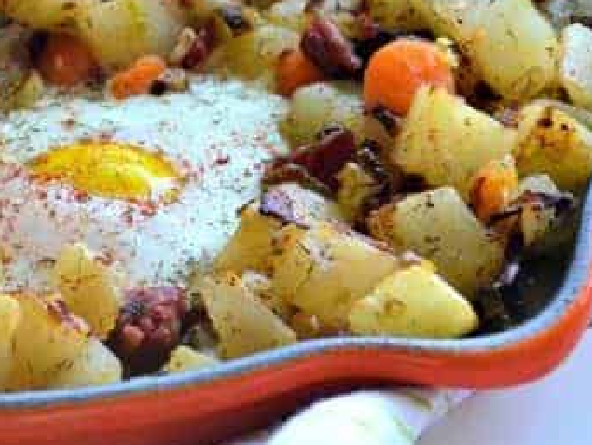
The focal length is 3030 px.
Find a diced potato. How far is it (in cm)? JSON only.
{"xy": [490, 28], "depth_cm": 66.1}
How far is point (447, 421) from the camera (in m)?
0.595
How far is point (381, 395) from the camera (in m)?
0.573
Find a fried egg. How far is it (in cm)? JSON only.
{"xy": [125, 175], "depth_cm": 64.8}
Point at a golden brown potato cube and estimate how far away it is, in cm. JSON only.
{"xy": [414, 307], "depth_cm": 58.5}
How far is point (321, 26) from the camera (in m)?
0.671
